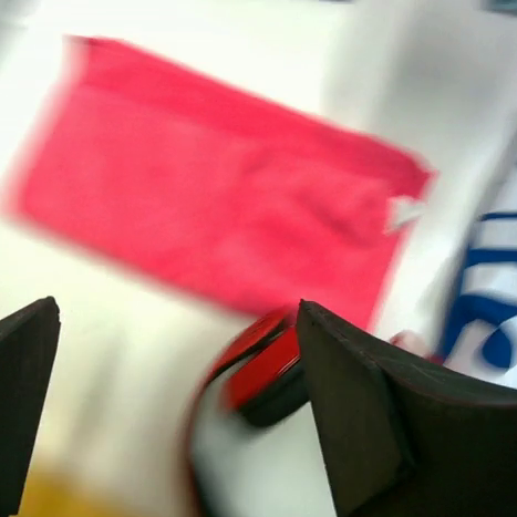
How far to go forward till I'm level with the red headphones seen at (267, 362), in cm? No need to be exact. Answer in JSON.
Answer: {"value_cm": 4}
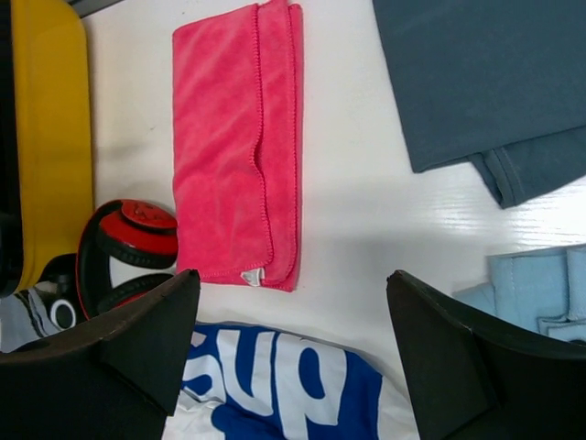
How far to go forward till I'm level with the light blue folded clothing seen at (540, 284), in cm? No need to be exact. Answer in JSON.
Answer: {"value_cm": 5}
